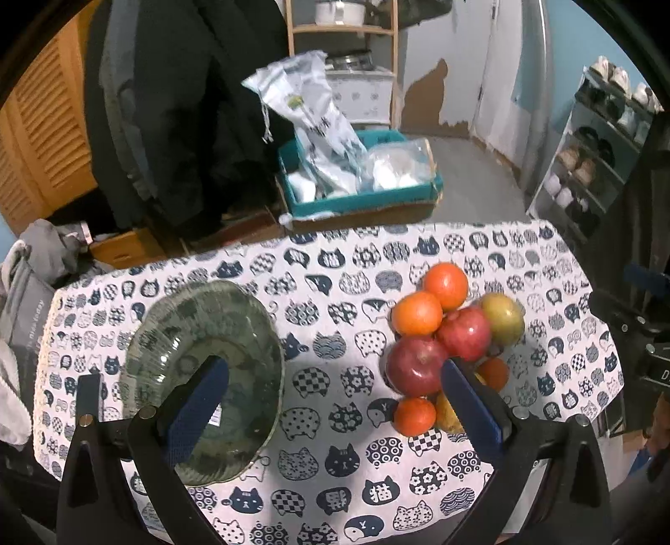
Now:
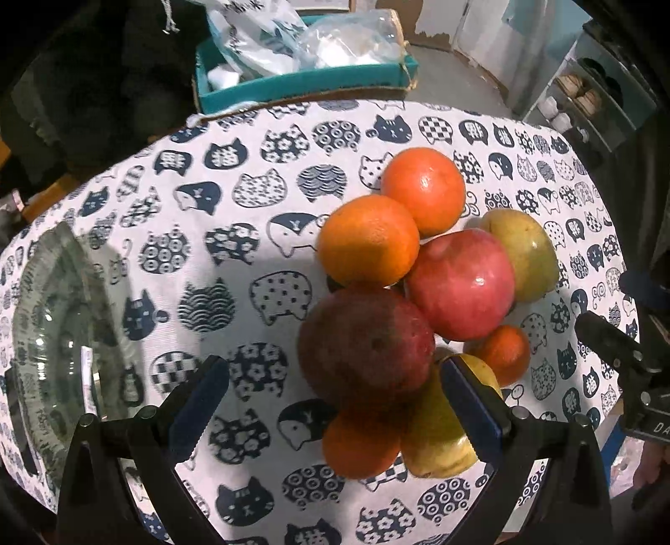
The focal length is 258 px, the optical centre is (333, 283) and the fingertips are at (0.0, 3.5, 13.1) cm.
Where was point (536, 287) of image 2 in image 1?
[509, 335]
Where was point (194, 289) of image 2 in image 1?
[322, 335]
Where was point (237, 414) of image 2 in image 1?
[345, 404]
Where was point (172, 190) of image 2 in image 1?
[303, 277]
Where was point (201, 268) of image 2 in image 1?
[325, 325]
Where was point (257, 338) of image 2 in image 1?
[358, 363]
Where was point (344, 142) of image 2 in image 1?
[400, 256]
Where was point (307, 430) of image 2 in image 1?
[383, 415]
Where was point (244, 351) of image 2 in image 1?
[350, 370]
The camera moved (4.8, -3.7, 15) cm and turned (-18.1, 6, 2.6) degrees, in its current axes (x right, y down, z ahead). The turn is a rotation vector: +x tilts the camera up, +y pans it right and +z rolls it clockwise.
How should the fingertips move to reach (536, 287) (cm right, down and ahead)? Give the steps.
Same point in image 1: (509, 335)
Lens distortion: too large to triangulate
Estimated depth ~ 14.2 cm
Right of the camera ~ 14.5 cm
Down from the camera ~ 0.3 cm
Offset = (right, down, depth) - fingertips = (14.5, 0.3, 14.2) - (0.0, 3.5, 13.1) = (14.5, -3.2, 1.1) cm
Is that point where the fingertips would close? no
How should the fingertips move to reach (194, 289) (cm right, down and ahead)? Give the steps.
Same point in image 1: (322, 335)
Lens distortion: too large to triangulate
Estimated depth ~ 15.3 cm
Right of the camera ~ -9.2 cm
Down from the camera ~ 0.4 cm
Offset = (right, down, depth) - fingertips = (-9.2, 0.4, 15.3) - (0.0, 3.5, 13.1) = (-9.2, -3.1, 2.2) cm
Is that point where the fingertips would close? no
